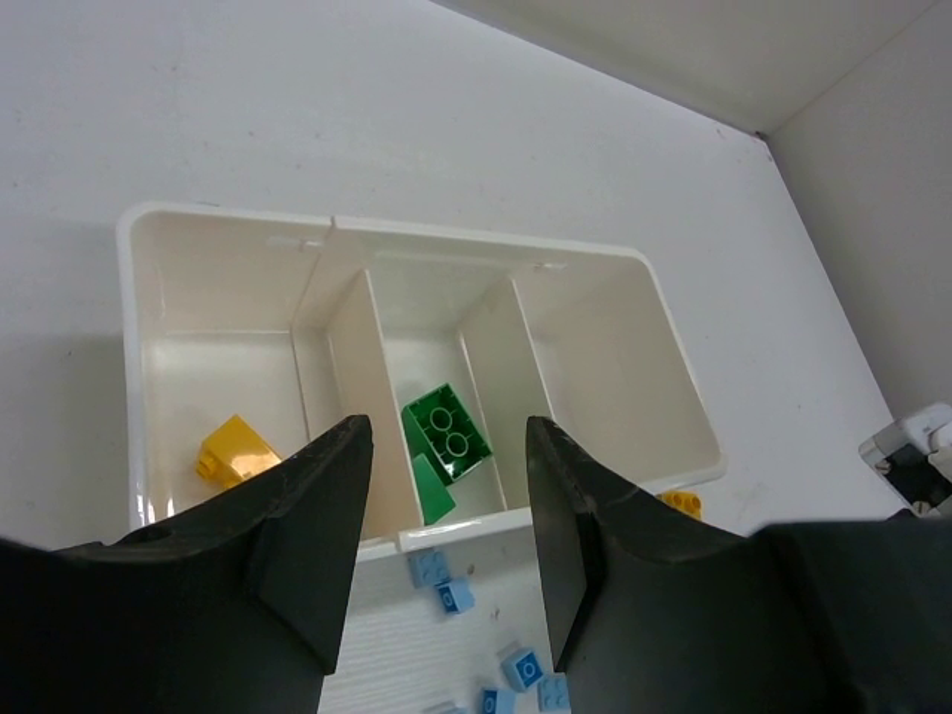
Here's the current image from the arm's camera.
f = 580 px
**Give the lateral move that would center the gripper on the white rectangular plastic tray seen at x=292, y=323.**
left 9.3 cm

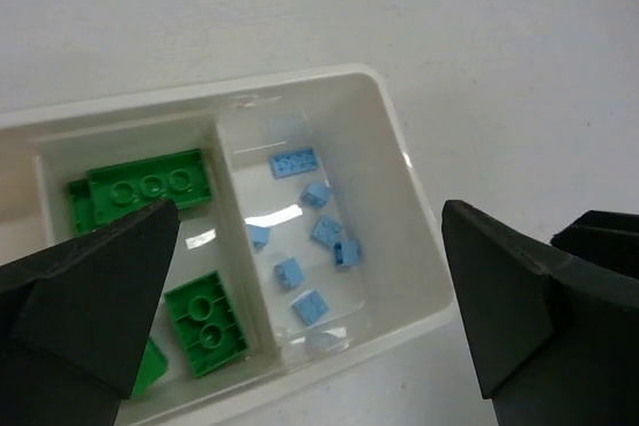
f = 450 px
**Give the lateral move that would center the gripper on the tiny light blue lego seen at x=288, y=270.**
left 2.3 cm

